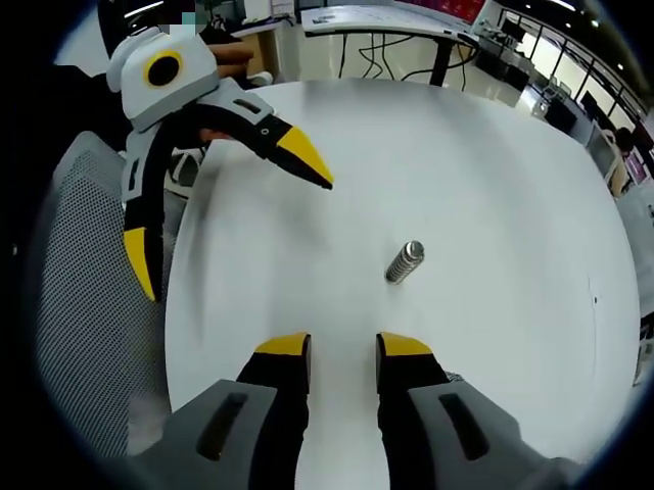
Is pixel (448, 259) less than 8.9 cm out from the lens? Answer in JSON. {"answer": false}
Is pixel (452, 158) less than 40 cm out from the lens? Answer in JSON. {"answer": true}
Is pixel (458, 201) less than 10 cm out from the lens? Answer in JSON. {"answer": false}
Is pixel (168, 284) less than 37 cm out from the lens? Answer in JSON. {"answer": true}
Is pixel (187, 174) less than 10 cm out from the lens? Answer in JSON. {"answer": false}
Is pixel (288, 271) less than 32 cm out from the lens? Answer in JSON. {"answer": true}
